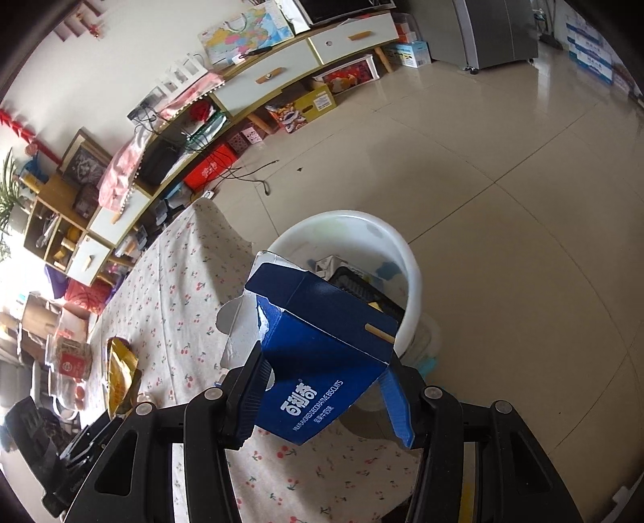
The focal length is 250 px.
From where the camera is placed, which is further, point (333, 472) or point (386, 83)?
point (386, 83)

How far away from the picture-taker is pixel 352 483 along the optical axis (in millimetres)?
205

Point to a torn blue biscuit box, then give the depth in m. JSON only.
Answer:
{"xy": [322, 354], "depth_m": 0.095}

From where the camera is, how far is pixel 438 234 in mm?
538

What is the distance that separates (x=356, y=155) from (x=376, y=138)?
10.8 centimetres

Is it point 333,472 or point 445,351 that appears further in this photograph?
point 445,351

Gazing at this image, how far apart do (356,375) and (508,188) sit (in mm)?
695

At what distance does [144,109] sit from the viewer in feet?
2.40

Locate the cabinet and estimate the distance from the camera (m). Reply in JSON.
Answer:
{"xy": [262, 81], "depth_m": 0.783}

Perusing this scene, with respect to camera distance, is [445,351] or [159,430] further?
[445,351]

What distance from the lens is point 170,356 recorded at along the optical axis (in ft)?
0.91

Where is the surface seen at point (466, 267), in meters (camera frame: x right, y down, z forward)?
(0.315, -0.035, 0.482)

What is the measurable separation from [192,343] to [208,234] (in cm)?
19.4

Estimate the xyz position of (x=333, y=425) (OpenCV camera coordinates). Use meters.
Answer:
(0.014, 0.203, 0.313)

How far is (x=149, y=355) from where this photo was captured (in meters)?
0.30

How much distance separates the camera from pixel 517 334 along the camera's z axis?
385mm

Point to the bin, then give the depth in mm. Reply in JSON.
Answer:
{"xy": [407, 257], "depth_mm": 210}

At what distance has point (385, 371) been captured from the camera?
0.10 m

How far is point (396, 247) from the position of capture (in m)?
0.22
